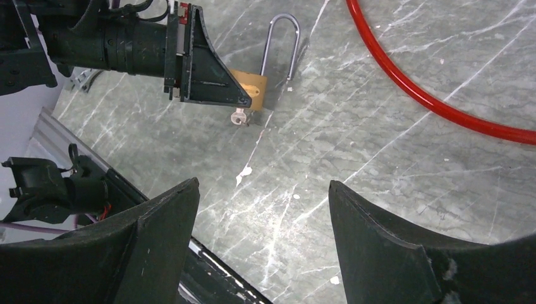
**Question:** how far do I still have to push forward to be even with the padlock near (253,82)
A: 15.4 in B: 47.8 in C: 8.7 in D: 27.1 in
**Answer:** C: 8.7 in

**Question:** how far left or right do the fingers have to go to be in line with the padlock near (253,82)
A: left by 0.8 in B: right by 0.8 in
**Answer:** A: left by 0.8 in

